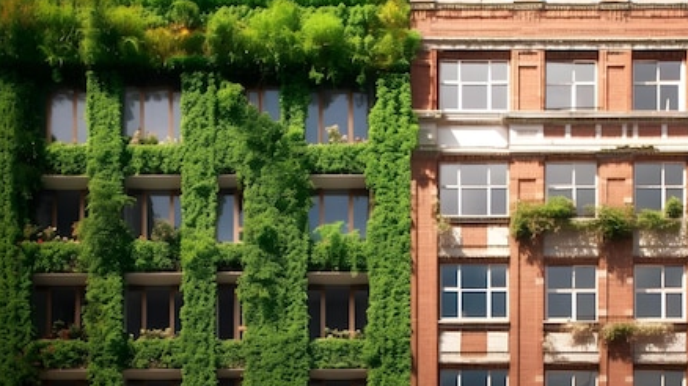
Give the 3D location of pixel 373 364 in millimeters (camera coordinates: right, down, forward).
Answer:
(988, 5843, 69517)

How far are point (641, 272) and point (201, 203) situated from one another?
15.3 metres

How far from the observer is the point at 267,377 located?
69436 millimetres

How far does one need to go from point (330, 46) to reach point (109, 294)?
11.4 m

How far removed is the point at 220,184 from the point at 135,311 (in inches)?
208

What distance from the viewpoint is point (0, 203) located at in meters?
71.0

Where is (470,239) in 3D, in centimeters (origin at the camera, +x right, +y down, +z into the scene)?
(435, 160, 7031)

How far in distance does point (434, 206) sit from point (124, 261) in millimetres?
10798

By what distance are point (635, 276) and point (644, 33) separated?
8.53 m

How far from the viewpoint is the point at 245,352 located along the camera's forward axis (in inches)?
2739

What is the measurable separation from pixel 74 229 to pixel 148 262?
10.1ft

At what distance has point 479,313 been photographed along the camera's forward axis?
70.1 meters

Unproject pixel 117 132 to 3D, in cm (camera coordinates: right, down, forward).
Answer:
(-787, -210, 7111)

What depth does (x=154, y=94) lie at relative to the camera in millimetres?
72118

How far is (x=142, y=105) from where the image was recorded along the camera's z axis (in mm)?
72073

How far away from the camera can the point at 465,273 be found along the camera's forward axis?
70.3m

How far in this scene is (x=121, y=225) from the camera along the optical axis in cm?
7052

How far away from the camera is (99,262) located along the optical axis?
70.3 meters
